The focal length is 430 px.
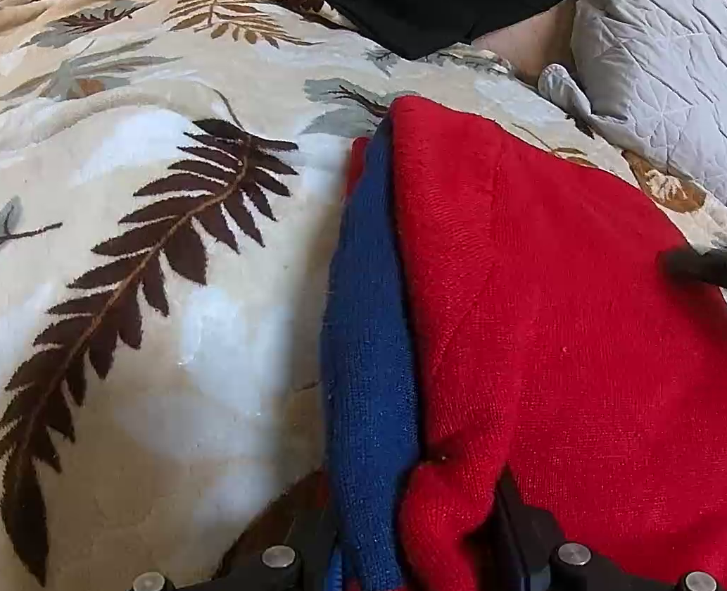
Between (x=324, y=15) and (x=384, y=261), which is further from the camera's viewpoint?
(x=324, y=15)

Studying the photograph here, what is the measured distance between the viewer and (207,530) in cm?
9.8

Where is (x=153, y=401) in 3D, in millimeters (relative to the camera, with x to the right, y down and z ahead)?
(-64, 29, 116)

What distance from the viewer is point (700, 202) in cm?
37.9

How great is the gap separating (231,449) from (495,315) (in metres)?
0.09

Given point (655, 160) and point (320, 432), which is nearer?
point (320, 432)

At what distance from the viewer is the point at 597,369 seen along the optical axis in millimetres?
128

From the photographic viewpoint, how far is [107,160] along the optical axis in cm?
16.3

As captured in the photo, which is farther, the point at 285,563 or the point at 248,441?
the point at 248,441

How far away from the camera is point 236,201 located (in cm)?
17.9

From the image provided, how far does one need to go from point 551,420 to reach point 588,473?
0.066 feet

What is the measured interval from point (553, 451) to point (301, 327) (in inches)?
3.62

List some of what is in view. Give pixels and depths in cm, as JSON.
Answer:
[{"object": "grey pillow", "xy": [699, 76], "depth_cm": 35.0}]

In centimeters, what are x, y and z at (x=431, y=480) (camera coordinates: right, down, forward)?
(1.4, 4.0, 8.6)

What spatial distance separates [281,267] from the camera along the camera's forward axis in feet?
0.54

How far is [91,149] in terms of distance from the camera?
0.544 ft

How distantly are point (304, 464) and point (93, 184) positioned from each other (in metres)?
0.14

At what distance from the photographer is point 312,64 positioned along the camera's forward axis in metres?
0.31
